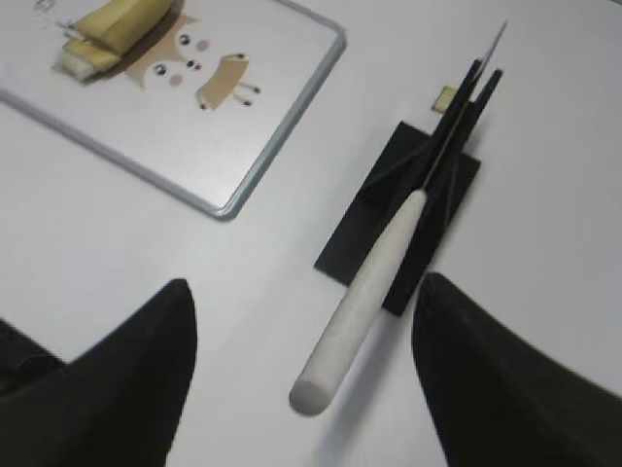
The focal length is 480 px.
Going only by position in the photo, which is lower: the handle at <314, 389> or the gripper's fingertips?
the handle at <314, 389>
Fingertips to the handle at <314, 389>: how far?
12 cm
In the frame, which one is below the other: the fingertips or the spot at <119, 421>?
the spot at <119, 421>
